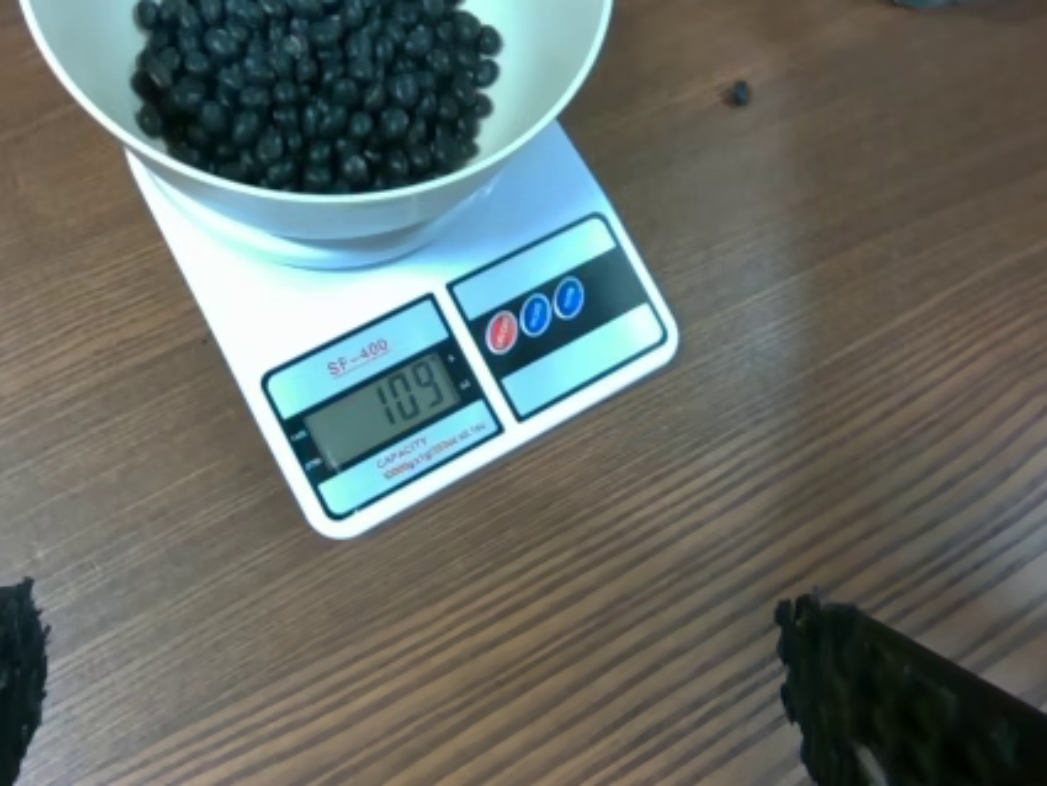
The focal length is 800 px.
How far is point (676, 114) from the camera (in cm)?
34.4
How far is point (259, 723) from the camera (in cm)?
26.1
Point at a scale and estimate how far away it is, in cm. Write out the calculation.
Position in the image: (422, 341)
Edges: (224, 356), (589, 173)
Size in the image = sqrt((589 - 224)^2 + (356 - 173)^2) = 408 px
Physical size: about 15.1 cm
Depth = focal length * physical size / size in the image = 800 * 15.1 / 408 = 29.6 cm
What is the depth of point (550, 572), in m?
0.285
